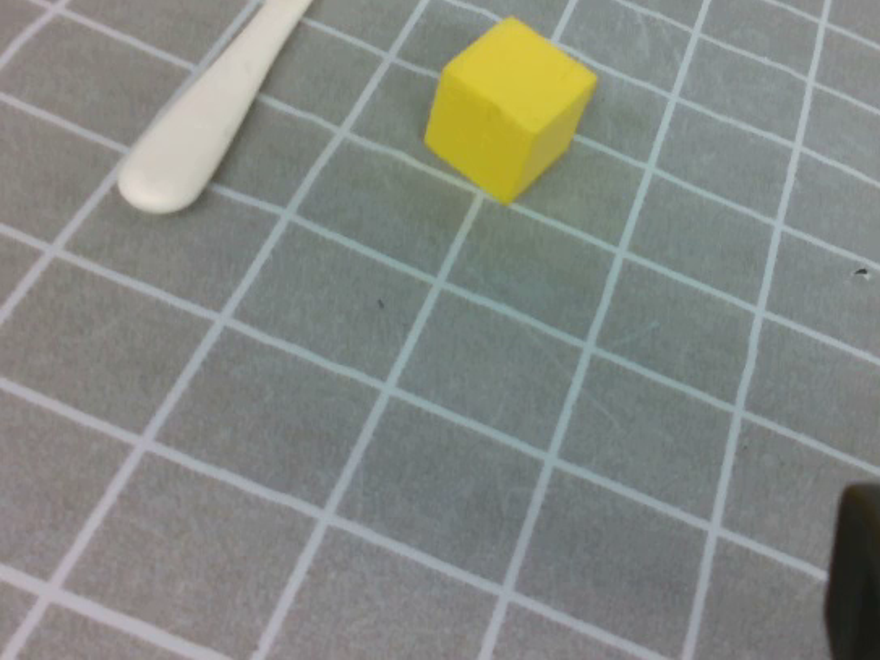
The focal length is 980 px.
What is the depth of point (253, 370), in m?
0.261
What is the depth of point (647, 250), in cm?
31.8
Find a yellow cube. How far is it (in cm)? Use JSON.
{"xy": [512, 96], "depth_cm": 29.0}
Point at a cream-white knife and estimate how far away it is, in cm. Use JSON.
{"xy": [167, 169], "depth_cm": 27.7}
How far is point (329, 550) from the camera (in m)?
0.241
